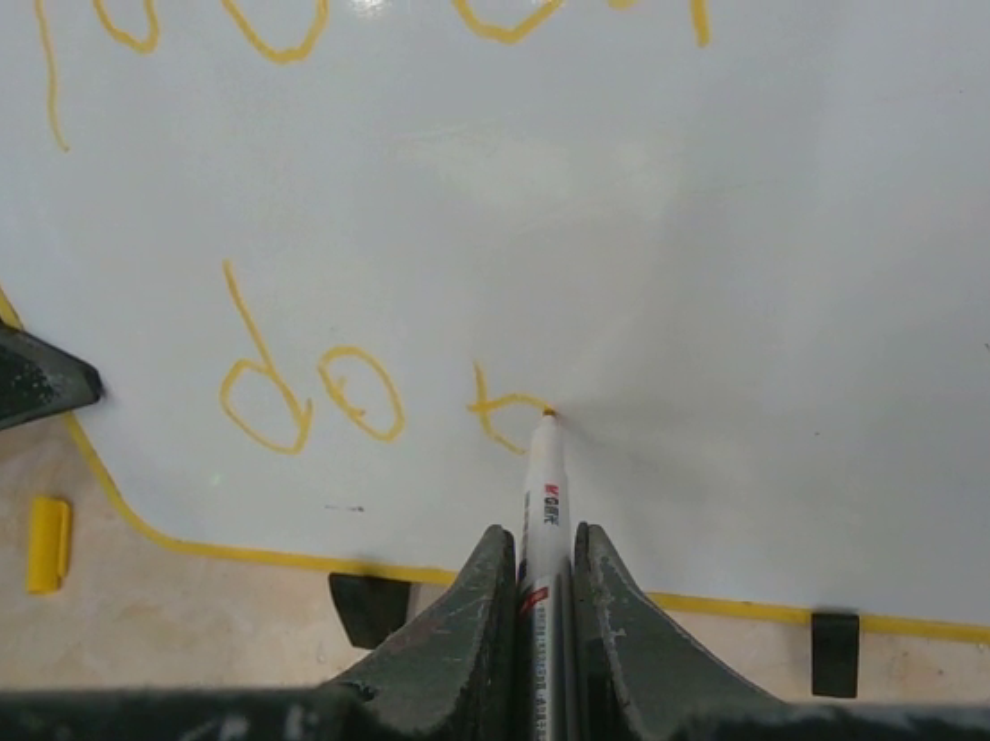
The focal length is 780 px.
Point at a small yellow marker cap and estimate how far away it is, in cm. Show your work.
Pixel: (49, 509)
Opposite edges: (45, 592), (52, 498)
Size in pixels = sqrt((52 - 45)^2 + (592 - 498)^2) = 94 px
True size ≈ 4.0 cm
Distance = focal length * true size / size in pixels = 780 * 4.0 / 94 = 33.2 cm
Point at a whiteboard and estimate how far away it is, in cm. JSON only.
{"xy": [887, 255], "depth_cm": 16.1}
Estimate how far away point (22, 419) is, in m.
0.256
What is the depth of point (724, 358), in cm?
18.6
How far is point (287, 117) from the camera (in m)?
0.182
